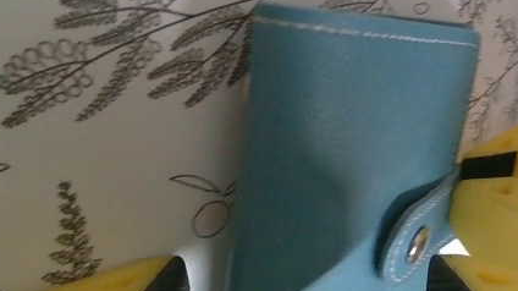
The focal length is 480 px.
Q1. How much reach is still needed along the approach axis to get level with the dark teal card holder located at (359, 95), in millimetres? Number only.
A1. 12

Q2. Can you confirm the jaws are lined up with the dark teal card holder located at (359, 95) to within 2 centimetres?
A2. no

